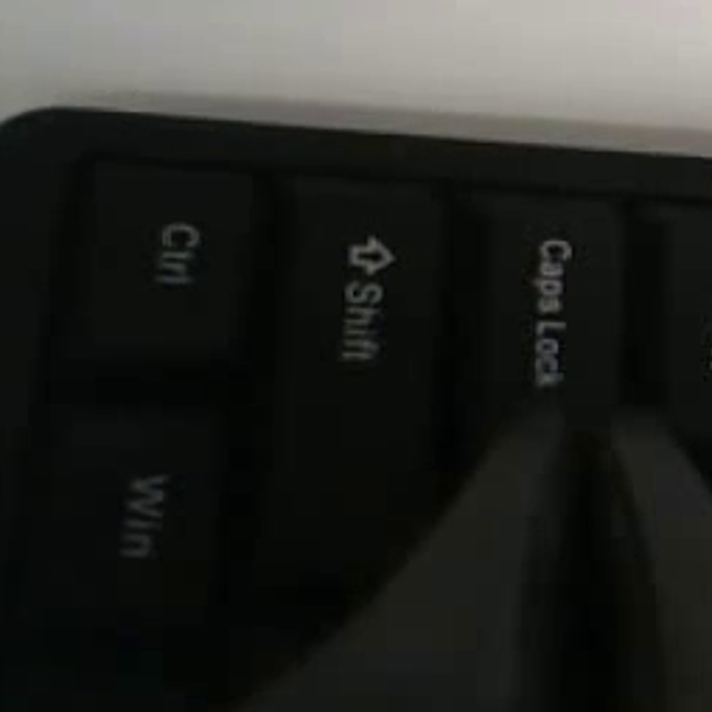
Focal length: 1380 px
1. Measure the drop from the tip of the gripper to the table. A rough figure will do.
The drop is 0.03 m.
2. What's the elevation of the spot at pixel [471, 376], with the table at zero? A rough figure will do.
It's 0.02 m up.
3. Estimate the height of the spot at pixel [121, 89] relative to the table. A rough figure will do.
Its height is 0.00 m.
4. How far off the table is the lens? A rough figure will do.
It's 0.15 m up.
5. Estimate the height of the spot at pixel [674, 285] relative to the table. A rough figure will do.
Its height is 0.02 m.
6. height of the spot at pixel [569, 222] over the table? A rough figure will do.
Its height is 0.02 m.
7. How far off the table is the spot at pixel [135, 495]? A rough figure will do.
It's 0.02 m up.
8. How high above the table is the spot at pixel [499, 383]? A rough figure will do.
It's 0.02 m up.
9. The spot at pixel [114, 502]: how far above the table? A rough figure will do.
It's 0.02 m up.
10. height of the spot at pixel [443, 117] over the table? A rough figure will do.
It's 0.00 m up.
